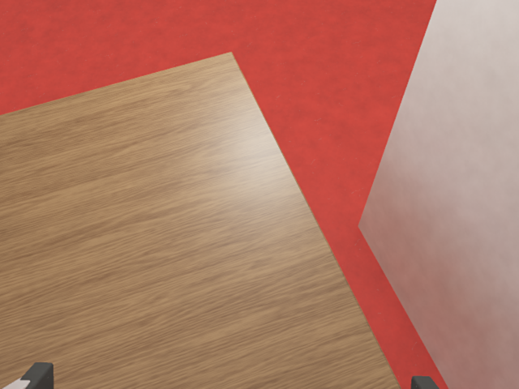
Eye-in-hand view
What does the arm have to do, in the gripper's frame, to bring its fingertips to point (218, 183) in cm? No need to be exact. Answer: 2 cm to the left; 2 cm up; 40 cm forward
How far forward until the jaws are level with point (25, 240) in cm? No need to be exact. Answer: 36 cm
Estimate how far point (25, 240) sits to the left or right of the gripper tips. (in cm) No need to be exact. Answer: 24 cm to the left
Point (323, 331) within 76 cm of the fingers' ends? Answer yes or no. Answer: yes
